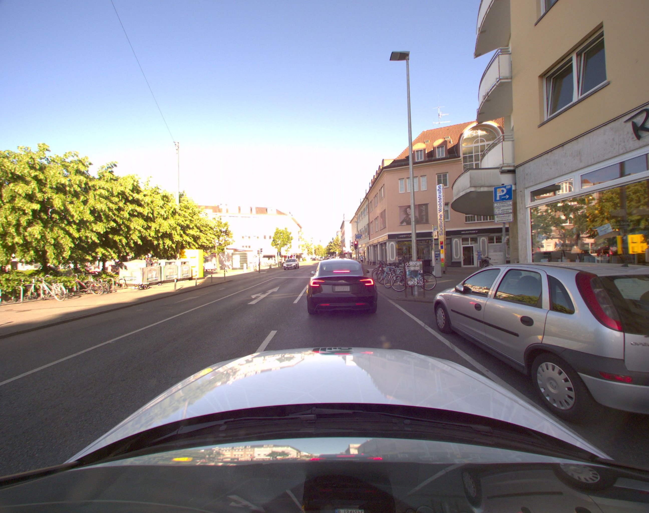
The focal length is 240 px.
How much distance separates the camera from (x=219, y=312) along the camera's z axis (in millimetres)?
7079

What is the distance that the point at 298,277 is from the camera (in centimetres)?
1832

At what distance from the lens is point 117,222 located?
540 inches

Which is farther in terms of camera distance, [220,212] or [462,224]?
[220,212]

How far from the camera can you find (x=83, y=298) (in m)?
10.7

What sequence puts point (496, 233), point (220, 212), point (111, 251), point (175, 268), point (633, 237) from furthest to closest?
point (220, 212) > point (496, 233) > point (175, 268) > point (111, 251) > point (633, 237)

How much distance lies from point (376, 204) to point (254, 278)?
20.9 metres

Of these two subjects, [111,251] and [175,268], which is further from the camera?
[175,268]

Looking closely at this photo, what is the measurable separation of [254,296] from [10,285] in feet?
31.5

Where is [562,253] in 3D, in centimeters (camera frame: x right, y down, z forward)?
(786, -6, 816)

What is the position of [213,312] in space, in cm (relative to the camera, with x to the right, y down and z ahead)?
(-335, 165, 703)

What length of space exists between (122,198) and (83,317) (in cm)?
942

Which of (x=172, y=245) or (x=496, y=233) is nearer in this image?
(x=172, y=245)

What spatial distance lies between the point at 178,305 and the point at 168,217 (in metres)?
12.0

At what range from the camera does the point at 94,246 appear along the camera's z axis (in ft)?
41.8

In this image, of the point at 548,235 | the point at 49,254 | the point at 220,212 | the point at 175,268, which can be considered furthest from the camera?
the point at 220,212

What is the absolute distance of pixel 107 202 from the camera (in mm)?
12649

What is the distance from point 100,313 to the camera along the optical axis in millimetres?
8122

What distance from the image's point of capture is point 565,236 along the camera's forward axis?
292 inches

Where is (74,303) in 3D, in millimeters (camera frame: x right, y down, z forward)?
(-10092, 1913, 9627)

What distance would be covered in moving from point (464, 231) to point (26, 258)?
29998mm

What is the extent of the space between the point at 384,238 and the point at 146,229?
2270 cm

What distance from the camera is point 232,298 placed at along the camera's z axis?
31.4ft
